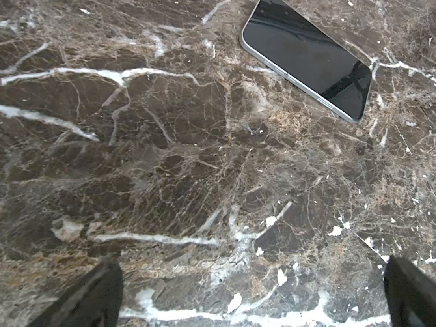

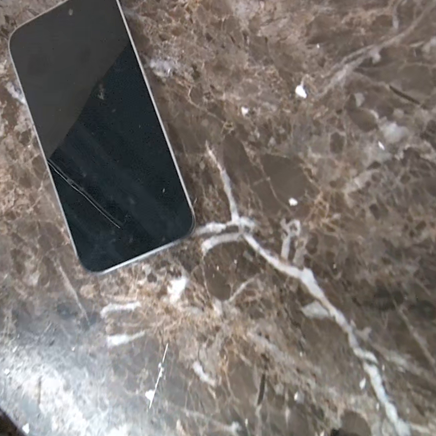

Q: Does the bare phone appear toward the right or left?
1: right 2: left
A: 2
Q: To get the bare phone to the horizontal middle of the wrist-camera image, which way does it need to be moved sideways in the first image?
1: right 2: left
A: 2
